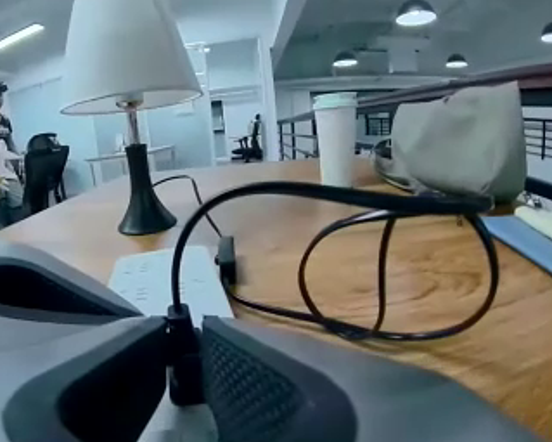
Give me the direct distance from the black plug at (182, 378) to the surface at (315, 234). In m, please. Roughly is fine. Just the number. 0.3
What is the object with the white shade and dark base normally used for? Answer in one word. Lighting
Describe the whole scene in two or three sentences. A wooden table in an office-like space holds a lamp with a white shade, a tall pale cup with a lid, a grey-beige bag and a looping black cable plugged into a white power strip. Dark gripper fingers are in the foreground around a black plug. Behind the table are office chairs, a railing, hanging ceiling lights and part of a person at the left edge.
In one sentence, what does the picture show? It shows a gripper at a black plug and its cable over a wooden table, with various everyday items on the table and an office-like room behind.
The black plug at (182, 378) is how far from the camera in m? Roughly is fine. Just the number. 0.1
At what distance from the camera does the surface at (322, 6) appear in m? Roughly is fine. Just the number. 3.7
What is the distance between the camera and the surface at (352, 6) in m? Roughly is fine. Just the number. 3.8
